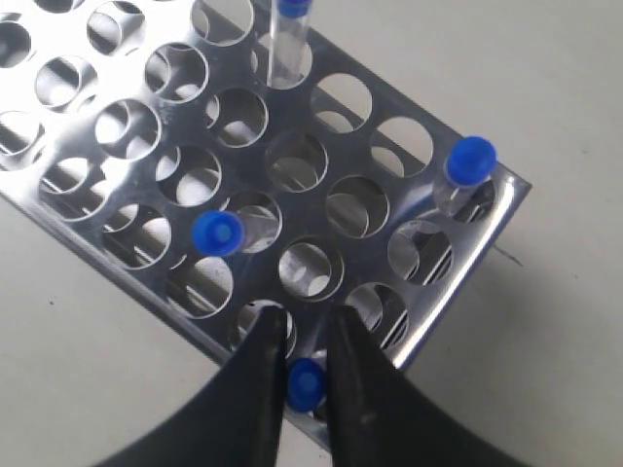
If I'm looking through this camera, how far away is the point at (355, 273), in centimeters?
15.7 centimeters.
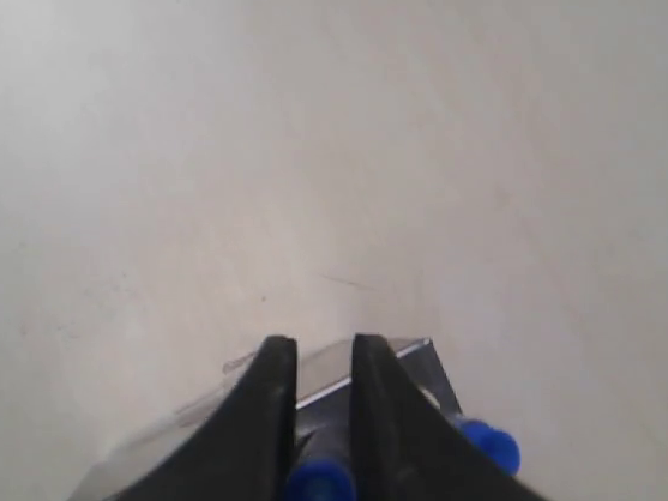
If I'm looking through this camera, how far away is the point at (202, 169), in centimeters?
24.6 centimeters.
